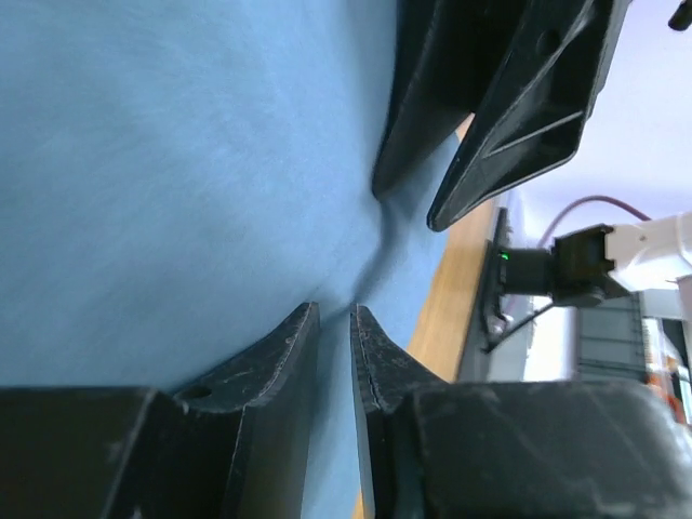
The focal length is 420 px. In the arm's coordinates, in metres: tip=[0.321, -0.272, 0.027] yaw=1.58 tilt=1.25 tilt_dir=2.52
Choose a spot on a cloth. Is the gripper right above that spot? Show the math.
Cloth: pixel (190, 143)
Spot straight below the gripper: (302, 309)
Error right in the image ≈ -0.053 m
Error up in the image ≈ 0.048 m
Image right, in the arm's axes = (cos(yaw), sin(yaw)) = (cos(1.58), sin(1.58)) = (-0.009, 1.000)
Image up, in the arm's axes = (-sin(yaw), cos(yaw)) = (-1.000, -0.009)
Move = error right × image right + error up × image up = -0.053 × (-0.009, 1.000) + 0.048 × (-1.000, -0.009) = (-0.048, -0.053) m
New position = tip + move = (0.321, -0.272) + (-0.048, -0.053) = (0.273, -0.325) m
Length of the move = √((-0.048)² + (-0.053)²) = 0.072 m
Lined up (within 0.02 m)? 0.072 ≥ 0.02, so no
